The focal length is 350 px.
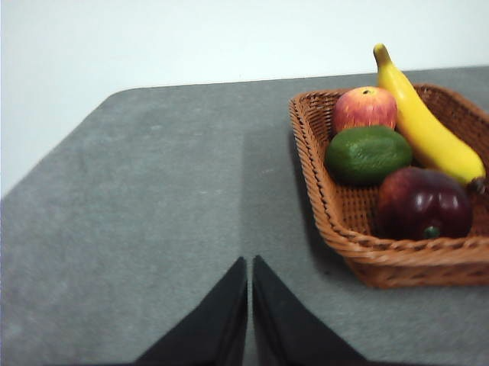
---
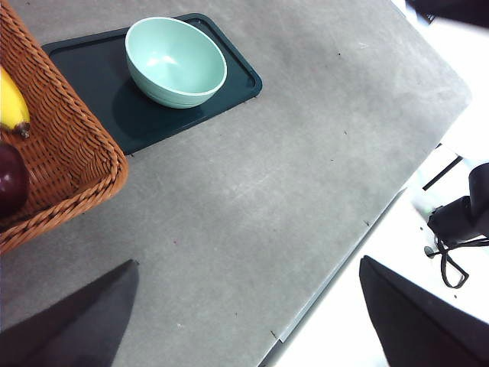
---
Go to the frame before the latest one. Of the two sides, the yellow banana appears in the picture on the right.
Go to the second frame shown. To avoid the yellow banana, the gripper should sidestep right.
